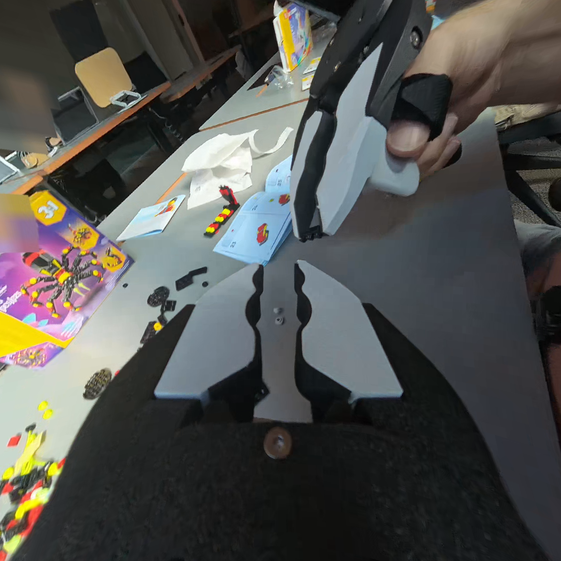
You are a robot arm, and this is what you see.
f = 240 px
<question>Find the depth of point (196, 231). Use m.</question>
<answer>about 0.395 m</answer>
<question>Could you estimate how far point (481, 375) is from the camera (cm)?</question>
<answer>about 15.3 cm</answer>
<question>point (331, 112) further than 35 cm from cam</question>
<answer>no</answer>
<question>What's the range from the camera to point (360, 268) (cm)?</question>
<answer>about 23.6 cm</answer>
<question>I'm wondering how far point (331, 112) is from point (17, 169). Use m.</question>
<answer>about 2.595 m</answer>
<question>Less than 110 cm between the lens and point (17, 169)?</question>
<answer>no</answer>
